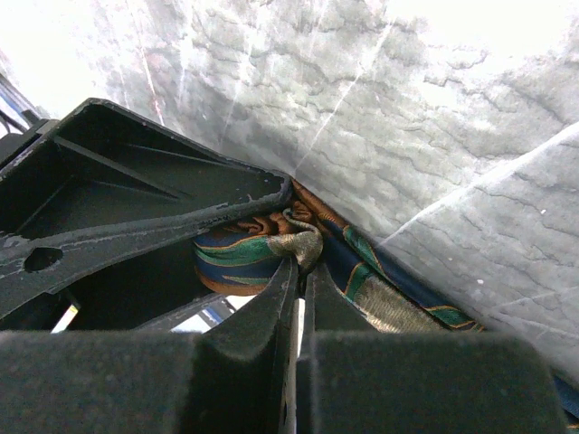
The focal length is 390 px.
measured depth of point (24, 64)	15.4 in
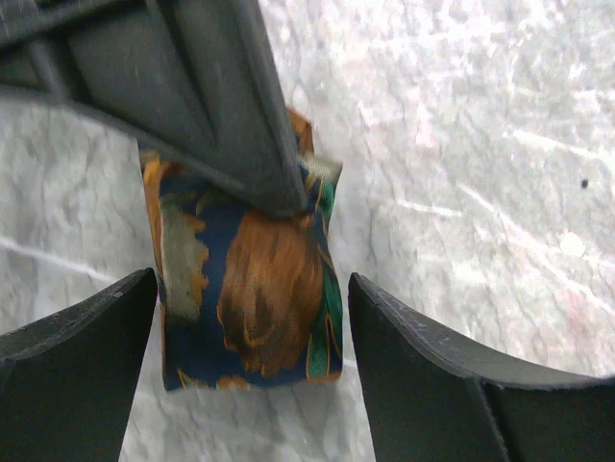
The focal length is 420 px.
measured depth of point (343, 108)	8.2 in
